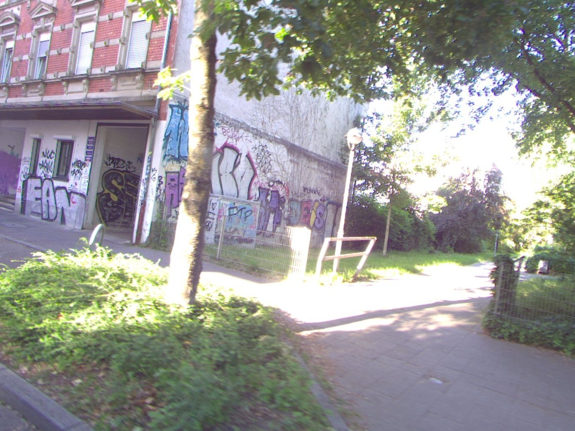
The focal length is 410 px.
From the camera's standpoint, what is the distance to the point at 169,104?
37.8 ft

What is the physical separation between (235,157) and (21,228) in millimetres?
6647

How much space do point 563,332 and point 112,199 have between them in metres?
13.0

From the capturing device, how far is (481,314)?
822cm

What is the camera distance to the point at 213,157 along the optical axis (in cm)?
450

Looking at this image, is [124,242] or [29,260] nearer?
[29,260]

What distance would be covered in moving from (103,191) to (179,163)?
11.4 ft

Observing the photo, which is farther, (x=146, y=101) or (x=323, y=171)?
(x=323, y=171)

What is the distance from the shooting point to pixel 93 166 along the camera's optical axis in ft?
43.8

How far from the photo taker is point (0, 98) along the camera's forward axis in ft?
57.5

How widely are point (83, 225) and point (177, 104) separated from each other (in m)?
4.90

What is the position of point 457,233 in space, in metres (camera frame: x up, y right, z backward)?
(-1.30, 12.80, -30.32)

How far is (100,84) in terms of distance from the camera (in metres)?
13.5

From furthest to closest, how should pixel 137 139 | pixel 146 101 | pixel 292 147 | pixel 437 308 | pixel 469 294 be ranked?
1. pixel 292 147
2. pixel 137 139
3. pixel 146 101
4. pixel 469 294
5. pixel 437 308

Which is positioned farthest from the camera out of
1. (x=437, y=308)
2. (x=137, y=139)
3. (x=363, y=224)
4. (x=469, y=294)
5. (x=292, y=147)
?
(x=363, y=224)

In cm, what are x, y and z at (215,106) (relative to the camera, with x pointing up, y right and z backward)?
(116, -79, -461)

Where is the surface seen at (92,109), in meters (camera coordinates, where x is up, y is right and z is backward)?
(2.77, -5.27, -11.48)

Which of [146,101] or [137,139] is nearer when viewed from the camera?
[146,101]

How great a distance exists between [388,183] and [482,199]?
686 inches

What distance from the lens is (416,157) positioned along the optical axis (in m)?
18.1

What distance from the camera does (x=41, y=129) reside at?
50.5ft

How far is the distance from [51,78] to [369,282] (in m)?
13.3

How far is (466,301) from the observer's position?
968 centimetres
